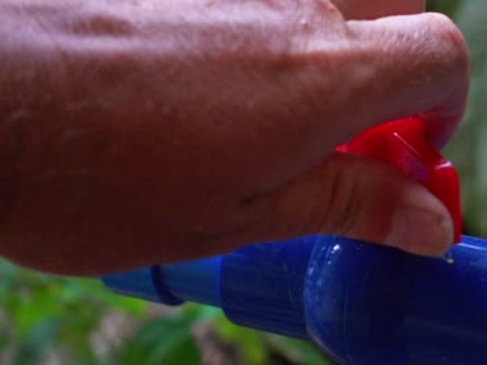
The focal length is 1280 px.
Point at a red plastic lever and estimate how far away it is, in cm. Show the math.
Pixel: (412, 161)
Endpoints: (372, 127), (460, 199)
Apparent size = sqrt((460 - 372)**2 + (199 - 127)**2) = 114 px
Physical size ~ 2.7 cm
Depth = focal length * physical size / apparent size = 1280 * 2.7 / 114 = 30.3 cm
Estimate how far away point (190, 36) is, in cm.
27.5
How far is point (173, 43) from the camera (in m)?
0.274
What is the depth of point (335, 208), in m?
0.294
